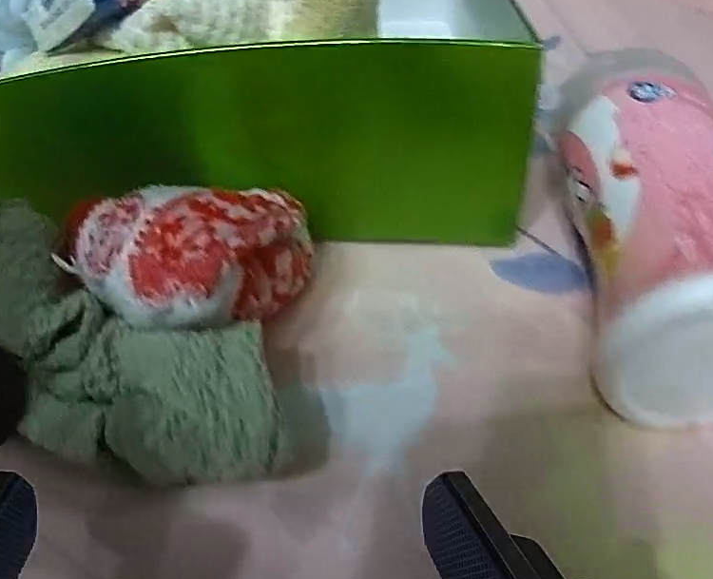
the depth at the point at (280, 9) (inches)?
About 8 in
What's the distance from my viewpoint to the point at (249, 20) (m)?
About 0.19 m
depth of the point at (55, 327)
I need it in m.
About 0.12 m
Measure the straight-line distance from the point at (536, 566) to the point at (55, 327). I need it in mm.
About 111 mm
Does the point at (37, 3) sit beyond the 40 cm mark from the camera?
No
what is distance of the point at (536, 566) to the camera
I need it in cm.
About 8 cm
